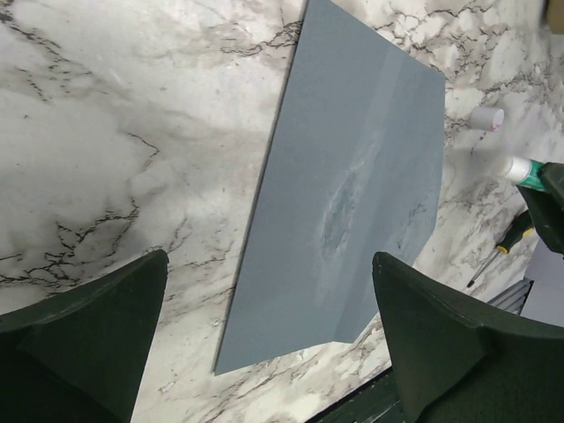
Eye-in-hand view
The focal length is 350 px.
which of the screwdriver near x=507, y=240 and the spot at pixel x=196, y=233 does the camera see from farther away
Use a full sentence.
When the screwdriver near x=507, y=240 and the spot at pixel x=196, y=233 are compared by camera distance, the farther is the screwdriver near x=507, y=240.
which of the spot at pixel x=498, y=382 and the spot at pixel x=396, y=332 does the camera see from farther away
Use a full sentence.
When the spot at pixel x=498, y=382 and the spot at pixel x=396, y=332 are compared by camera distance, the farther is the spot at pixel x=396, y=332.
which of the spot at pixel x=51, y=119 and the spot at pixel x=215, y=160 does the camera see from farther away
Use a full sentence.
When the spot at pixel x=51, y=119 and the spot at pixel x=215, y=160 are compared by camera distance, the farther is the spot at pixel x=215, y=160.
which of the spot at pixel x=64, y=105 and the spot at pixel x=336, y=259 does the camera see from farther away
Use a full sentence.
When the spot at pixel x=64, y=105 and the spot at pixel x=336, y=259 are compared by camera distance, the farther is the spot at pixel x=336, y=259.
Tell me the distance between the screwdriver near x=507, y=240 and the spot at pixel x=396, y=332. Use a full sentence.
From the screwdriver near x=507, y=240 to the spot at pixel x=396, y=332 it is 457 millimetres.
I want to know how far the spot at pixel x=215, y=160 is from the spot at pixel x=64, y=105. Use a full sentence.
The distance from the spot at pixel x=215, y=160 to the spot at pixel x=64, y=105 is 64 millimetres.
